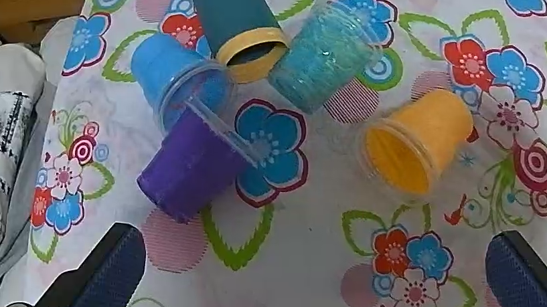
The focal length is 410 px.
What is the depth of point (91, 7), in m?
0.426
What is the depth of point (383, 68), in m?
0.399
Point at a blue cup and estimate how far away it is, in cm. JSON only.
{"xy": [179, 78], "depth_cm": 29.9}
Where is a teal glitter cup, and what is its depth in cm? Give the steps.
Location: (326, 61)
Edge pixels: (282, 95), (359, 18)
Apparent size = sqrt((359 - 282)^2 + (95 - 18)^2) = 109 px
True size: about 9.2 cm
Depth = focal length * true size / apparent size = 410 * 9.2 / 109 = 34.6 cm
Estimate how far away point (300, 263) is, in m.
0.311
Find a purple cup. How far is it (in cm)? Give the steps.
Location: (192, 168)
Edge pixels: (161, 145), (216, 196)
Apparent size = sqrt((216 - 161)^2 + (196 - 145)^2) = 75 px
True size: about 5.7 cm
Depth = focal length * true size / apparent size = 410 * 5.7 / 75 = 31.2 cm
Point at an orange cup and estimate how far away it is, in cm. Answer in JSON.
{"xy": [416, 142], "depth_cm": 28.5}
